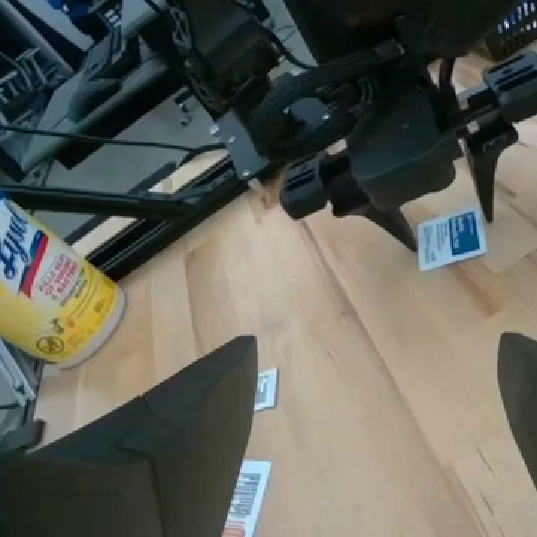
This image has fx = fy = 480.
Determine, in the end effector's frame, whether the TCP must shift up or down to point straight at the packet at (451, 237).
Shift down.
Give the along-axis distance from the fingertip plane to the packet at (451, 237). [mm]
248 millimetres ahead.
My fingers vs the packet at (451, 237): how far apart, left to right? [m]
That's 0.074 metres right.
